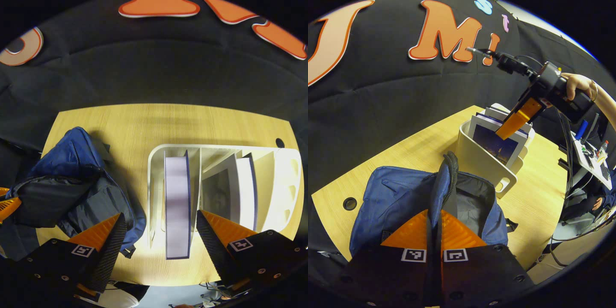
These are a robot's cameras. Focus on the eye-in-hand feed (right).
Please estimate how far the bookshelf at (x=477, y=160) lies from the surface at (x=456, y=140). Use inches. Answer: The real-world distance between the bookshelf at (x=477, y=160) and the surface at (x=456, y=140) is approximately 10.3 inches.
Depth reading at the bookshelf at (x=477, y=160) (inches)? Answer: Measured from the camera, the bookshelf at (x=477, y=160) is 16.8 inches away.
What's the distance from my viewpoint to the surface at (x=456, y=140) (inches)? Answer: The range from the camera to the surface at (x=456, y=140) is 25.9 inches.
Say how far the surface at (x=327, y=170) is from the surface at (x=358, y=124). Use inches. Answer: The straight-line distance between the surface at (x=327, y=170) and the surface at (x=358, y=124) is 8.8 inches.
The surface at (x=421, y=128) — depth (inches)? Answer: The surface at (x=421, y=128) is at a depth of 25.2 inches.
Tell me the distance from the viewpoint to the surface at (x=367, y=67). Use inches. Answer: From where the picture was taken, the surface at (x=367, y=67) is about 8.2 inches away.
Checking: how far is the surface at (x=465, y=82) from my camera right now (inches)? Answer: The picture puts the surface at (x=465, y=82) at a depth of 26.2 inches.
